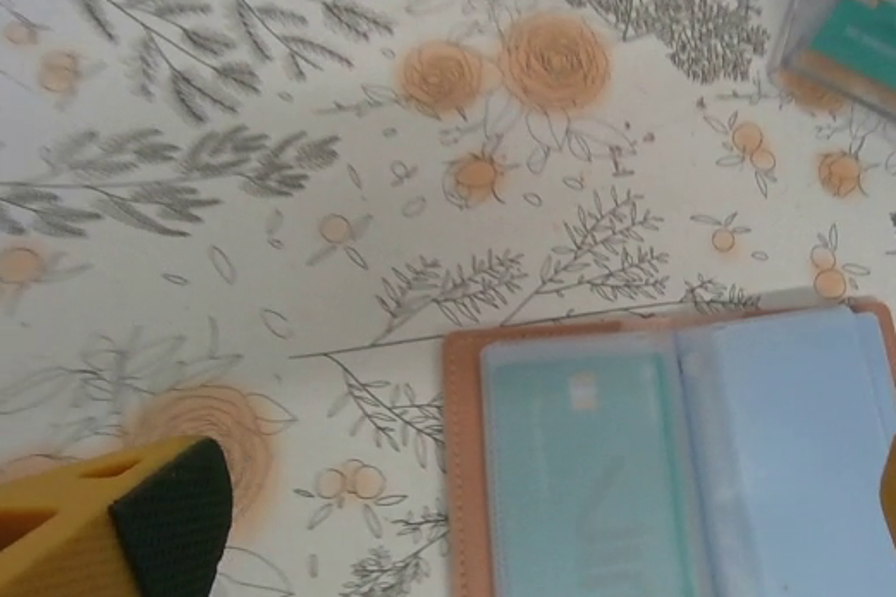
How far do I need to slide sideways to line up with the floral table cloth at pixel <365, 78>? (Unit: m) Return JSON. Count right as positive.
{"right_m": -0.064}
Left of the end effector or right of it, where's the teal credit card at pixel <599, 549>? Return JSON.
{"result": "right"}
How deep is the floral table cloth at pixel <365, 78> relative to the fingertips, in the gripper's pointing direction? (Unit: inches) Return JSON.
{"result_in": 6.3}
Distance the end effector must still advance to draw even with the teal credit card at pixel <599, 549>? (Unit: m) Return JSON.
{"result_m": 0.068}
